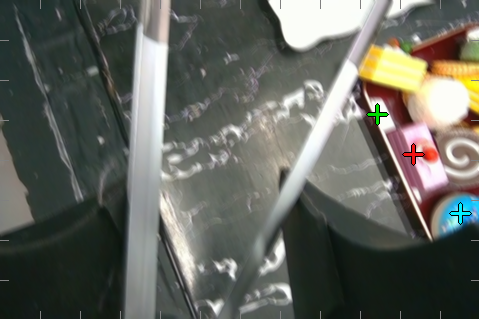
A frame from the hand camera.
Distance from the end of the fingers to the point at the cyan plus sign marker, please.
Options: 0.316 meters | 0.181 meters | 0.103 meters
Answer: 0.316 meters
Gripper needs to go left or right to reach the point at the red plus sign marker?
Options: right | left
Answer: right
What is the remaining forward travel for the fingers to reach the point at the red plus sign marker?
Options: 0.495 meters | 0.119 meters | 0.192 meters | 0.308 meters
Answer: 0.119 meters
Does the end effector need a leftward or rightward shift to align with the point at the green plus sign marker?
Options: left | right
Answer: right
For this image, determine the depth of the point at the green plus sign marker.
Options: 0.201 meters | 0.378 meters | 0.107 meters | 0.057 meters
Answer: 0.378 meters
